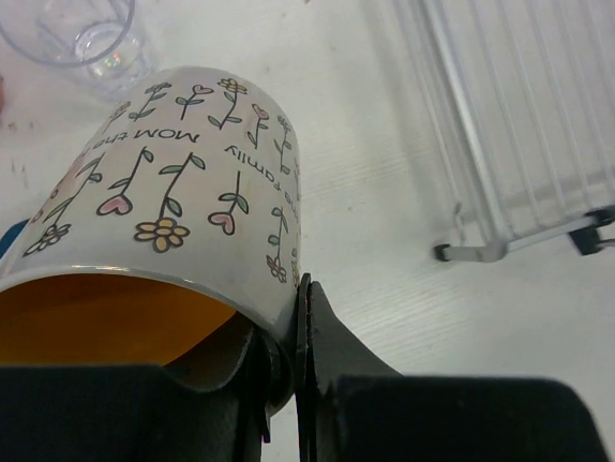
1. Need the farther of the point at [257, 36] and the point at [15, 20] from the camera.
The point at [257, 36] is further.
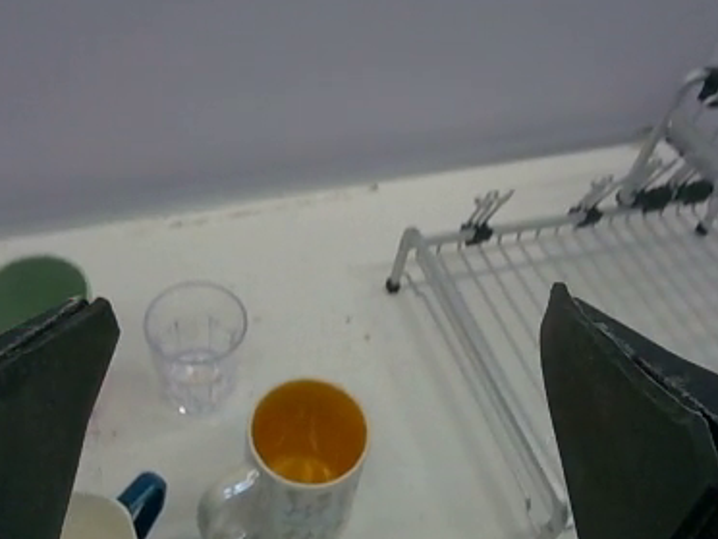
2. Need the farther of the point at [303, 242] and the point at [114, 8] from the camera.
The point at [303, 242] is further.
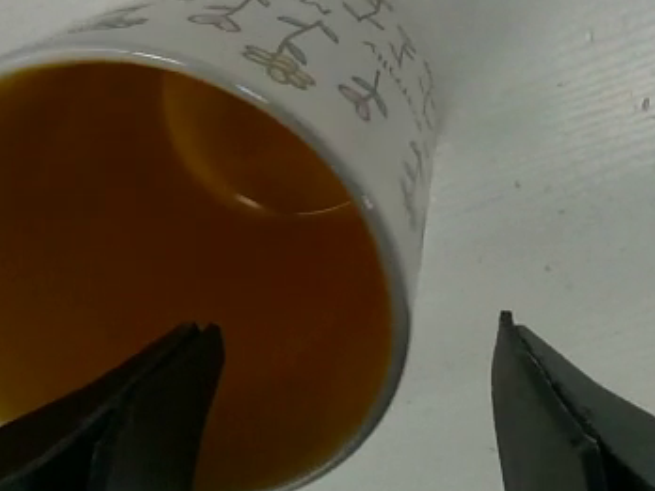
3. Need the farther of the point at [279, 360] and the point at [251, 119] from the camera.
The point at [251, 119] is further.
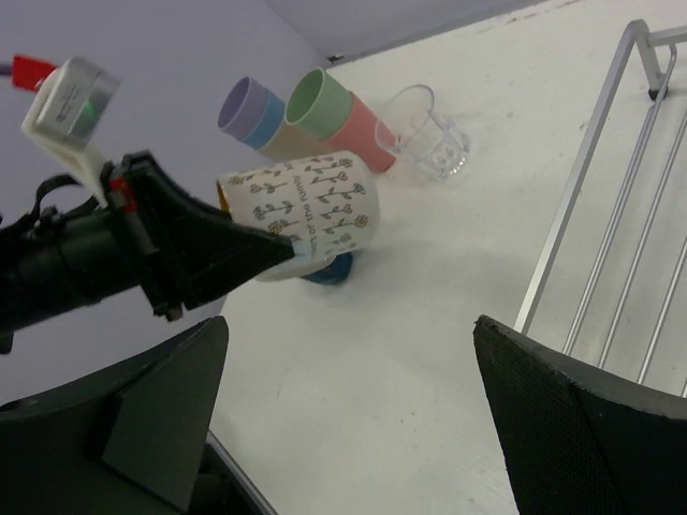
4. Need the farther of the point at [66, 490] and the point at [170, 417] from the camera.
The point at [170, 417] is further.
